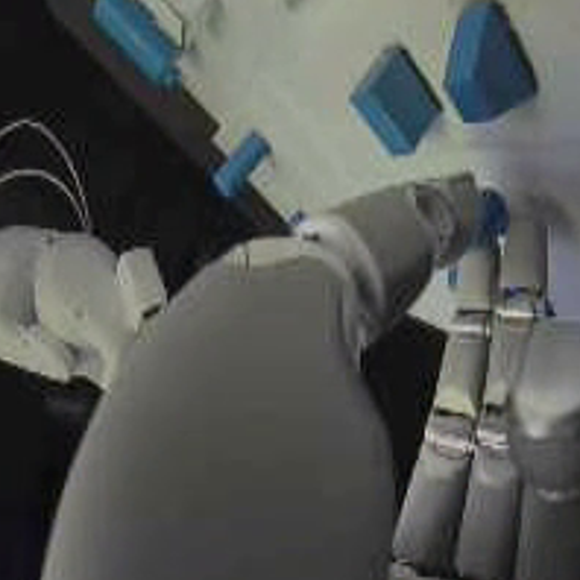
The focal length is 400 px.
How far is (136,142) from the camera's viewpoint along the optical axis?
61.7 centimetres

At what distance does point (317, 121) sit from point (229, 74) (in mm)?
74

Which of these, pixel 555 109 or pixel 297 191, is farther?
pixel 297 191

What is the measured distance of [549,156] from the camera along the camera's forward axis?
9.6 centimetres

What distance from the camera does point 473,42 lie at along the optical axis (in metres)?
0.072

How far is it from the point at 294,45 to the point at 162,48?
11.6 cm

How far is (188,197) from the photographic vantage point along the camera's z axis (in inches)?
26.18

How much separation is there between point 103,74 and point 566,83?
66.0 centimetres

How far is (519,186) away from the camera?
0.379 ft

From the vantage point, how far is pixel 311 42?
0.143 meters

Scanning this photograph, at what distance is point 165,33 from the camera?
0.745 ft

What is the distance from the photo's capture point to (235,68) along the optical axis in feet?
0.710

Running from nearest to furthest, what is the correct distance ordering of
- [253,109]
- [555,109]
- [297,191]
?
[555,109], [253,109], [297,191]

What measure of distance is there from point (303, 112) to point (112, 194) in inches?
21.00

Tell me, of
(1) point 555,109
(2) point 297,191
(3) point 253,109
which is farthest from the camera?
(2) point 297,191

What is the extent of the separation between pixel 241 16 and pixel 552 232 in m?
0.150

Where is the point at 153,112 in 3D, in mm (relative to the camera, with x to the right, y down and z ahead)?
(-216, -220, 591)

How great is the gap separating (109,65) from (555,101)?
0.627 metres

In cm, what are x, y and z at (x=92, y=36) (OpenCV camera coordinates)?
(-30.4, -30.3, 52.8)

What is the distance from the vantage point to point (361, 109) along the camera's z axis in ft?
0.365

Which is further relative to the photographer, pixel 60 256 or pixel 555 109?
pixel 60 256

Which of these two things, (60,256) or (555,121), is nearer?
(555,121)

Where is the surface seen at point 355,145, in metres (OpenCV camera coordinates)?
(0.029, -0.055, 0.180)
